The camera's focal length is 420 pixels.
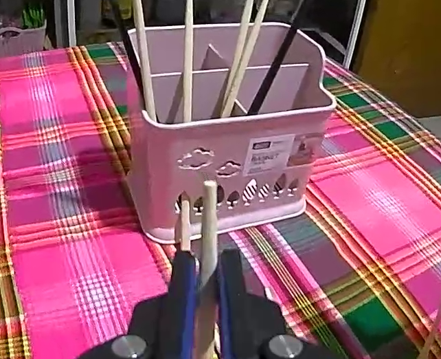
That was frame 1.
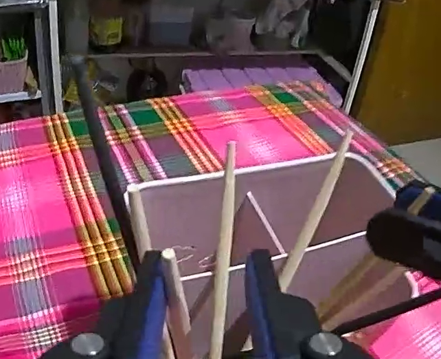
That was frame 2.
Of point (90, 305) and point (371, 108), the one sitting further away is point (371, 108).
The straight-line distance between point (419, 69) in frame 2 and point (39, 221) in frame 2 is one hundred sixty-seven centimetres.
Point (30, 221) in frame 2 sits thirty-six centimetres from the camera.
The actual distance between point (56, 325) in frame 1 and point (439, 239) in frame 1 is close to thirty-four centimetres.
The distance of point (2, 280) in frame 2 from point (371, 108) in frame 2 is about one hundred fifty-six centimetres.
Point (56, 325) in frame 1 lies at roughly twenty-six centimetres from the camera.
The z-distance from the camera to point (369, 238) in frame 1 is thirty-five centimetres.
